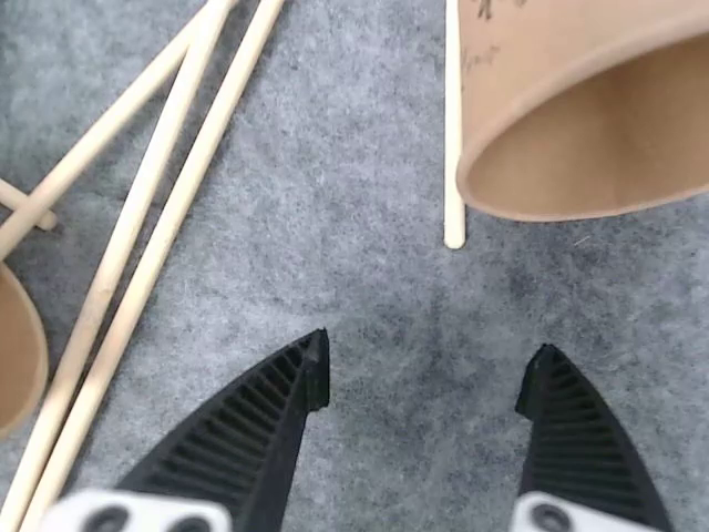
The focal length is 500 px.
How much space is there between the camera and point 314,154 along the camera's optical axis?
143mm

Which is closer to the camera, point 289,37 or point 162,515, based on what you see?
point 162,515

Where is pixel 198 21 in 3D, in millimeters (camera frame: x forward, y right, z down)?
(142, -47, -69)

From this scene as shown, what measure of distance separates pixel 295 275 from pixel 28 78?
0.324 feet

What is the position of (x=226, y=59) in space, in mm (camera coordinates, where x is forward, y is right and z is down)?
(146, -41, -61)

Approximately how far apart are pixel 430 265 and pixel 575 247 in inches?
1.58

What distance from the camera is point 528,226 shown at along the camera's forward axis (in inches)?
5.48

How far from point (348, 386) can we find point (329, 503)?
0.031 meters

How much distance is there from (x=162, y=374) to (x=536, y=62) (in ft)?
0.390

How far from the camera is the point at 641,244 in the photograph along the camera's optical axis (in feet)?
0.452

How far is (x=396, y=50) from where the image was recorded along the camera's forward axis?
0.477 feet

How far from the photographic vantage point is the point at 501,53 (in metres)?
0.088

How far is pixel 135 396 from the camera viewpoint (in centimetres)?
13.8

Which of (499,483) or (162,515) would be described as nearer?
(162,515)

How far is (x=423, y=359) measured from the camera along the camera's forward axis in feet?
0.448

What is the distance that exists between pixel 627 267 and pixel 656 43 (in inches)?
3.23

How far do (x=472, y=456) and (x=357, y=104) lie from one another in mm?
103

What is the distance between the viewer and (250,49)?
5.62 inches

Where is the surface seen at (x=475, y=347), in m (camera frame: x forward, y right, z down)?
(0.136, 0.030, 0.022)

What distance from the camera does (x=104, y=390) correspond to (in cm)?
13.6
